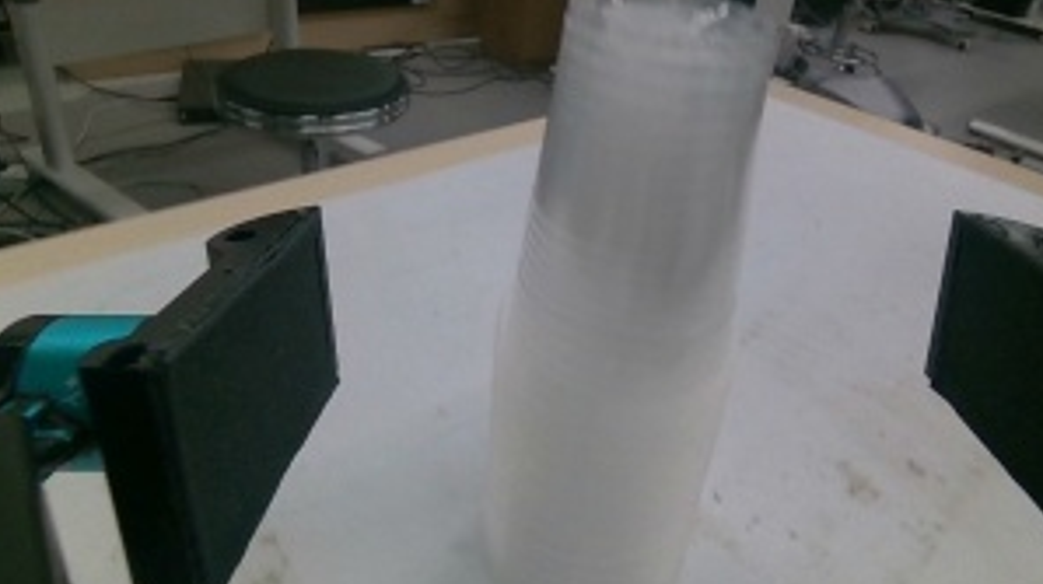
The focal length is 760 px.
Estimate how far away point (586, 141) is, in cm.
17.1
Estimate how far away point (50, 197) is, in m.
1.591
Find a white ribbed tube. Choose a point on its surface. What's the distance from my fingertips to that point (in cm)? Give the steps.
Where the fingertips would meet: at (633, 283), depth: about 11.2 cm
White ribbed tube: at (617, 319), depth: about 18.5 cm
Ahead = object depth - fingertip depth = 18.5 - 11.2 = 7.3 cm
Right of the fingertips: about 0.3 cm
Down from the fingertips: about 1.3 cm
Total distance = sqrt(ahead^2 + right^2 + down^2) = sqrt(7.3^2 + 0.3^2 + 1.3^2) = 7.4 cm
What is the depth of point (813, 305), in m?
0.418
